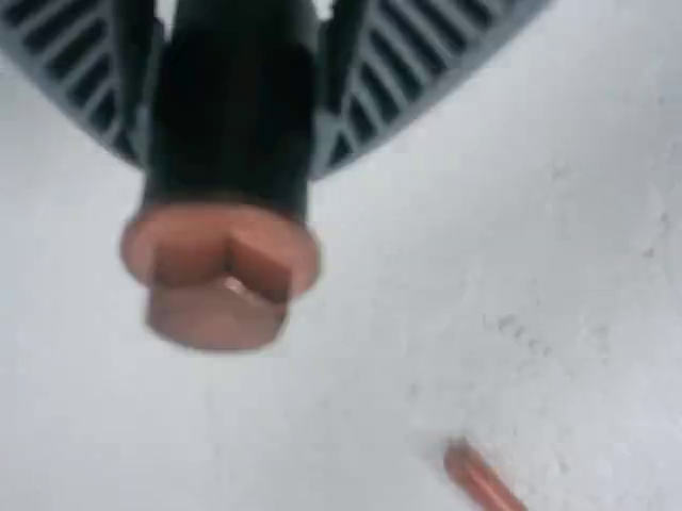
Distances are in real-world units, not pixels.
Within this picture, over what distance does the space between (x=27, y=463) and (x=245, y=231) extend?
18.9 cm

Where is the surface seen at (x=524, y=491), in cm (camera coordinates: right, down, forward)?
(7.2, 9.2, 18.5)

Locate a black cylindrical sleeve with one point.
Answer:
[229,96]

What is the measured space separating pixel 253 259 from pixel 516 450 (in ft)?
0.494

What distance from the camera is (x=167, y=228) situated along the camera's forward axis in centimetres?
9.7

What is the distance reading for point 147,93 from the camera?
0.109 metres

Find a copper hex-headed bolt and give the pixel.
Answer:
(218, 272)

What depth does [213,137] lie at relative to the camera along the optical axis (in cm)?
9.9

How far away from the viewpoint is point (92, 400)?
225mm

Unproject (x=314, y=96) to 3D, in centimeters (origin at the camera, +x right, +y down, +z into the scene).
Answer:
(-0.5, -3.6, 11.3)

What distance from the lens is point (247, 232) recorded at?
98 mm

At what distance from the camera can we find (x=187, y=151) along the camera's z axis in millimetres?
99

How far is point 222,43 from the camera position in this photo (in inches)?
4.27

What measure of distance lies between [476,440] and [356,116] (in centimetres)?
14.9

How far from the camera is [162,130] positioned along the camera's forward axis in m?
0.104

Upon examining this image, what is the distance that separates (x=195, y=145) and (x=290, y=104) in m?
0.023
